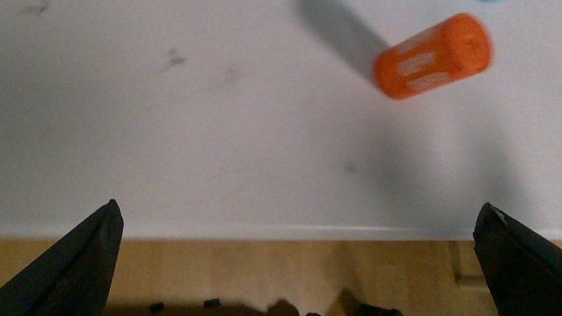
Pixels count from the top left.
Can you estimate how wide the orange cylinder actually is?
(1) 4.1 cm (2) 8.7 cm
1
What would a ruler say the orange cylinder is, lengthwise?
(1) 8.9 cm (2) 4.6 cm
1
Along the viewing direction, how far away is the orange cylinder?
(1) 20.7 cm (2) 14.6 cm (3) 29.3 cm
3
